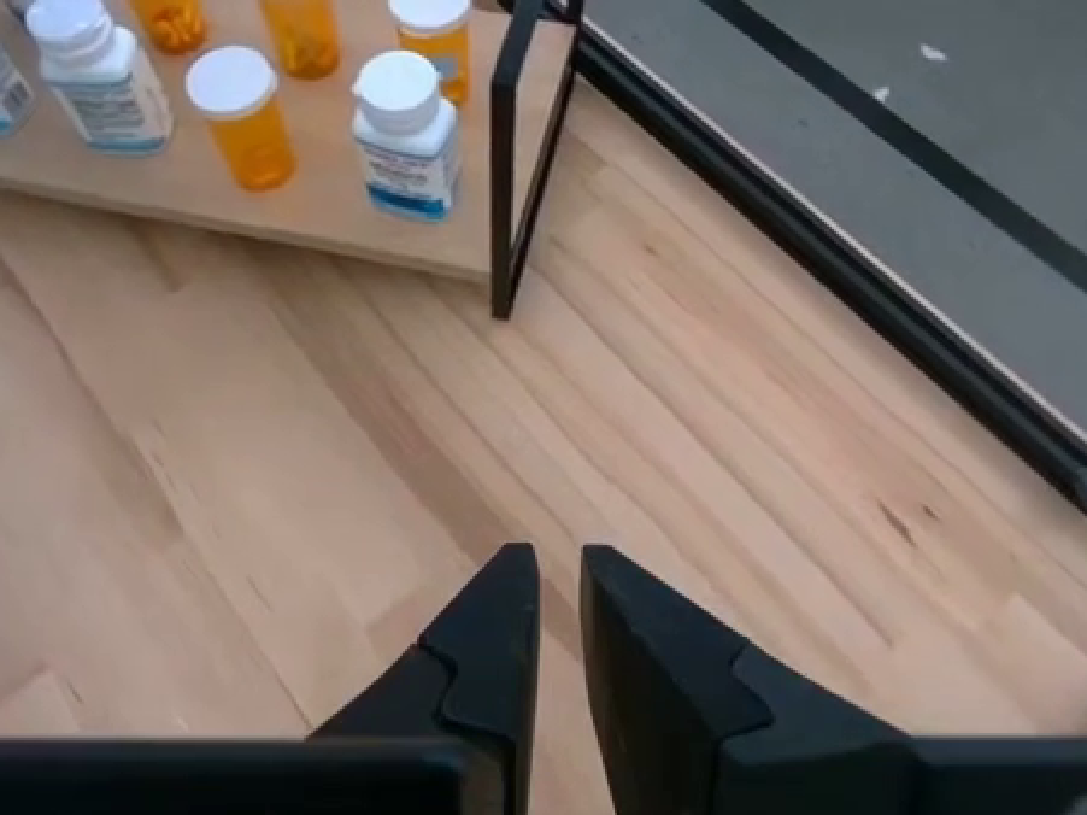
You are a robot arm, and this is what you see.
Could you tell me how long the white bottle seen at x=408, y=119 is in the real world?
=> 8.6 cm
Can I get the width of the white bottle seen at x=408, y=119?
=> 5.2 cm
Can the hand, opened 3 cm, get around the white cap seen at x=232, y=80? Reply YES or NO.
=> NO
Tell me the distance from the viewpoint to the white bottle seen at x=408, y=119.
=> 37.7 cm
